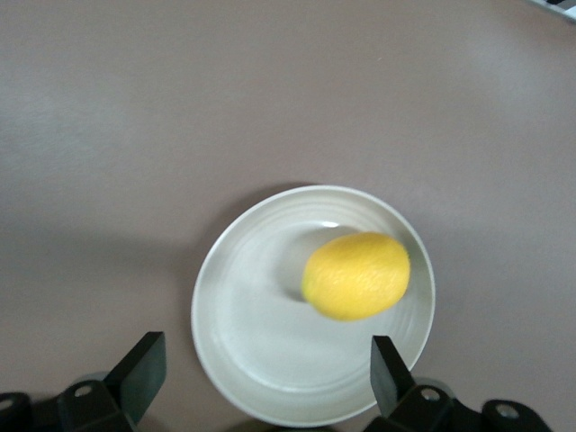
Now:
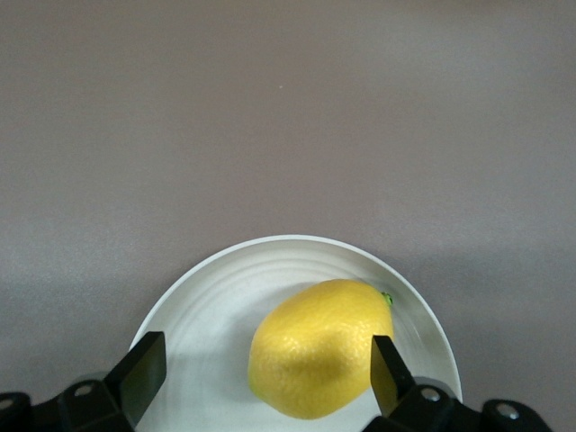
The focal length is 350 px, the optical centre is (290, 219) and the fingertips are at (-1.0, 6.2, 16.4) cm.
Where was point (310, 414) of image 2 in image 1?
[341, 318]
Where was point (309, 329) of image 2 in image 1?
[360, 265]
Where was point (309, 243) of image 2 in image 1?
[364, 199]
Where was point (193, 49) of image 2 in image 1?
out of view
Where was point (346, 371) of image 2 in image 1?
[375, 298]
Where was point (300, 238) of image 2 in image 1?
[359, 194]
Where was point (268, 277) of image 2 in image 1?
[323, 214]
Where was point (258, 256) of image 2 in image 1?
[320, 197]
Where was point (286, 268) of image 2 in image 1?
[338, 212]
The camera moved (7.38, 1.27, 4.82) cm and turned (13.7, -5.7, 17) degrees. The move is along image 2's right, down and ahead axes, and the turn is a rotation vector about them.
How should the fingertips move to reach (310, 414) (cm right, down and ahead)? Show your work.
Same point in image 1: (341, 318)
Lens distortion: small
With the camera's turn undone = (341, 318) rotated by (-13.7, 5.7, -17) degrees = (428, 391)
Disparity in x = 428 − 310 = 118 px
Pixels from centre = 428 − 290 = 138 px
Depth = (focal length × move right − pixels from centre × move ahead) / disparity = (350 × 7.38 − 138 × 4.82) / 118 = (2583 − 665.16) / 118 = 1917.84 / 118 = 16.3 cm
Right of the camera = (x − centre x) × depth / focal length = (310 − 290) × 16.3 / 350 = 0.9 cm
Down from the camera = (y − centre y) × depth / focal length = (414 − 219) × 16.3 / 350 = 9.1 cm
Offset = (right, down, depth) − fingertips = (0.9, 9.1, 16.3) − (-1.0, 6.2, 16.4) = (1.9, 2.9, -0.1) cm
Would the fingertips close on that exact spot? no
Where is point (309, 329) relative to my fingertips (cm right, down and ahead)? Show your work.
Same point in image 1: (360, 265)
Lens distortion: small
With the camera's turn undone = (360, 265) rotated by (-13.7, 5.7, -17) degrees = (426, 325)
Disparity in x = 426 − 309 = 117 px
Pixels from centre = 426 − 290 = 136 px
Depth = (focal length × move right − pixels from centre × move ahead) / disparity = (350 × 7.38 − 136 × 4.82) / 117 = (2583 − 655.52) / 117 = 1927.48 / 117 = 16.5 cm
Right of the camera = (x − centre x) × depth / focal length = (309 − 290) × 16.5 / 350 = 0.9 cm
Down from the camera = (y − centre y) × depth / focal length = (329 − 219) × 16.5 / 350 = 5.2 cm
Offset = (right, down, depth) − fingertips = (0.9, 5.2, 16.5) − (-1.0, 6.2, 16.4) = (1.9, -1.0, 0.1) cm
Would the fingertips close on that exact spot? maybe
